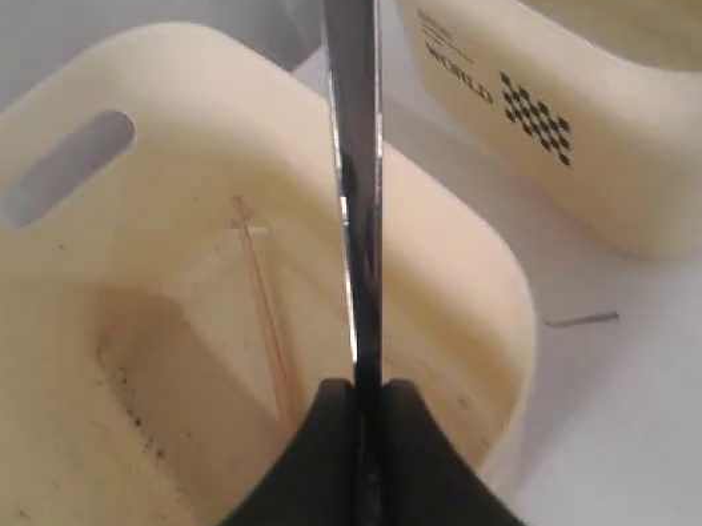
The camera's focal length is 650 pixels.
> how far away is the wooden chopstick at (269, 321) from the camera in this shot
14.2 inches
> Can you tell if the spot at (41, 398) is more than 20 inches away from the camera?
No
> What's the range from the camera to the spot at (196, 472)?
12.9 inches
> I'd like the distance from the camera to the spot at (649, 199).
11.2 inches
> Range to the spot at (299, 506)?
3.0 inches
